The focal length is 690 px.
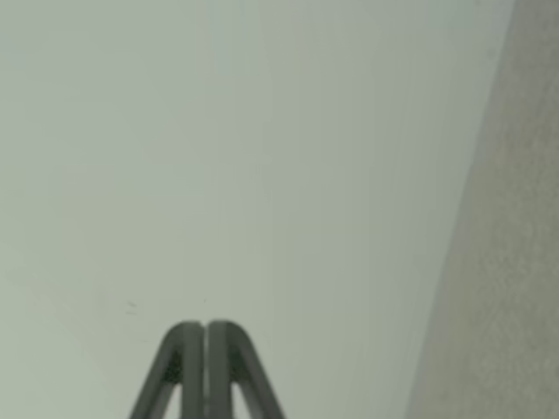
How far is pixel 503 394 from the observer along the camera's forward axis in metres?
0.32

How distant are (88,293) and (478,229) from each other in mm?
436

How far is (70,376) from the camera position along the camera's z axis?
731mm

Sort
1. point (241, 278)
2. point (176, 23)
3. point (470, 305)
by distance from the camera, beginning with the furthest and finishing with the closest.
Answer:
point (241, 278) → point (176, 23) → point (470, 305)

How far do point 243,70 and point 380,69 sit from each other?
111mm

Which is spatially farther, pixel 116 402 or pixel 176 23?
pixel 116 402

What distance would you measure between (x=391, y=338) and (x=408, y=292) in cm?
6.0

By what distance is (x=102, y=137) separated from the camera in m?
0.60

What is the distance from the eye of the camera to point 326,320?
0.71 meters

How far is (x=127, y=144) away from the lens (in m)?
0.61

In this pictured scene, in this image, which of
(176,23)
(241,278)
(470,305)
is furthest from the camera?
(241,278)

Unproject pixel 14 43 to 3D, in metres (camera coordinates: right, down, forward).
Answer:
(-0.218, -0.136, 0.561)

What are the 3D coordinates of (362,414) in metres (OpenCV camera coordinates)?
(0.095, 0.235, 0.776)

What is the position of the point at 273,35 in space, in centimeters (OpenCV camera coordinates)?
(-0.7, -13.7, 57.0)

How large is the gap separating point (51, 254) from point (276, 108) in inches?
10.32

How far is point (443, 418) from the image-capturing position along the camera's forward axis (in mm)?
400

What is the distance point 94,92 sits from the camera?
584 mm

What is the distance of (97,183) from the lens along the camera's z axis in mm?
622

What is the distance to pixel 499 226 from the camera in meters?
0.34

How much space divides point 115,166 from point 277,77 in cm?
16.3

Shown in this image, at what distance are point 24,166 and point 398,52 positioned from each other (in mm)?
337

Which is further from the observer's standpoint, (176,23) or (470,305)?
(176,23)
